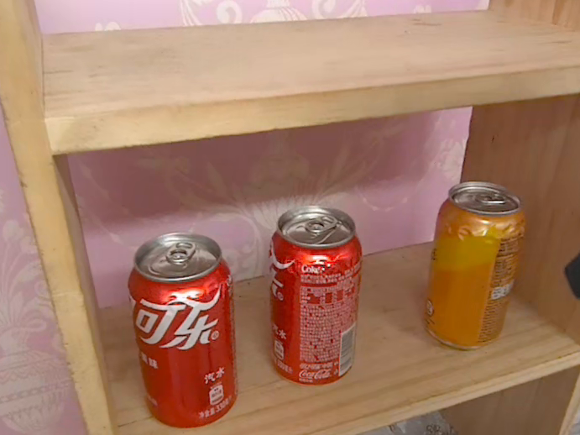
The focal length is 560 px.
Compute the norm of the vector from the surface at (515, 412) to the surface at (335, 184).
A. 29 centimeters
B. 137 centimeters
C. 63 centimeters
A. 29 centimeters
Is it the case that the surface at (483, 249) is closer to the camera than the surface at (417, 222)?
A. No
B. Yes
B. Yes
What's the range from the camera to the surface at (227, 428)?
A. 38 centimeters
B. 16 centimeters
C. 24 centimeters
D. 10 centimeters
A. 38 centimeters
